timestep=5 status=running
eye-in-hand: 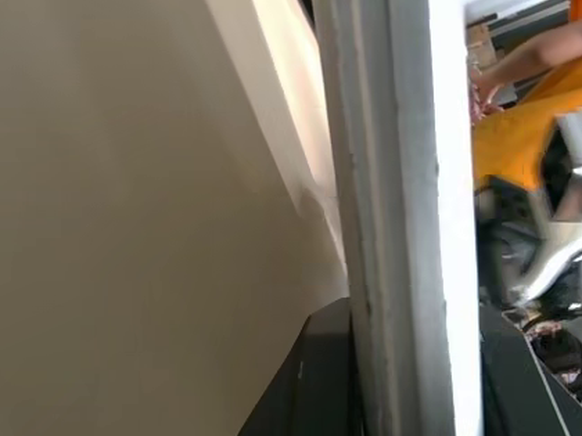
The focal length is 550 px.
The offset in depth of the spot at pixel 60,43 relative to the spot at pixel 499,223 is -17.4 cm.
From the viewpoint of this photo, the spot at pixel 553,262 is 29.7 cm away.
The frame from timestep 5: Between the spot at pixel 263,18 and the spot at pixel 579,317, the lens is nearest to the spot at pixel 263,18.
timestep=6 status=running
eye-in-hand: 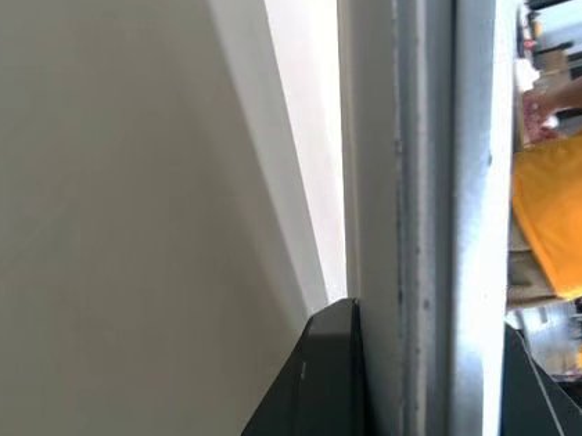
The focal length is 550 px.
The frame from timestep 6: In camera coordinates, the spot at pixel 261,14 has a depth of 23.8 cm.
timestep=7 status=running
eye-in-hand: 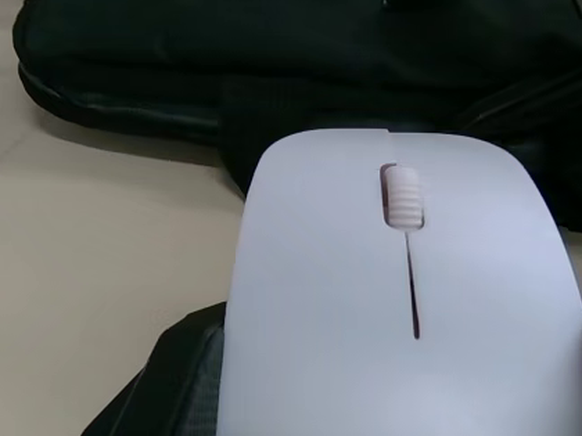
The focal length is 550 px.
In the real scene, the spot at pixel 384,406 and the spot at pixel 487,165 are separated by 5.3 cm, point to point.
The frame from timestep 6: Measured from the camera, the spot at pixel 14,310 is 11.6 cm away.
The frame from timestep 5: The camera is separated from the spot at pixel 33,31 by 11.5 cm.
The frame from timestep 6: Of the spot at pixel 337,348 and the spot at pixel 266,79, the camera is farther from the spot at pixel 266,79.
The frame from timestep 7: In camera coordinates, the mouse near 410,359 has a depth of 7.3 cm.
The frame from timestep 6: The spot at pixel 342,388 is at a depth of 6.5 cm.
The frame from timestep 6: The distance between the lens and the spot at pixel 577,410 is 6.4 cm.
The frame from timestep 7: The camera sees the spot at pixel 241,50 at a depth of 23.5 cm.
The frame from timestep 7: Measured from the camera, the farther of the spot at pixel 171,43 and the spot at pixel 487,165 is the spot at pixel 171,43.
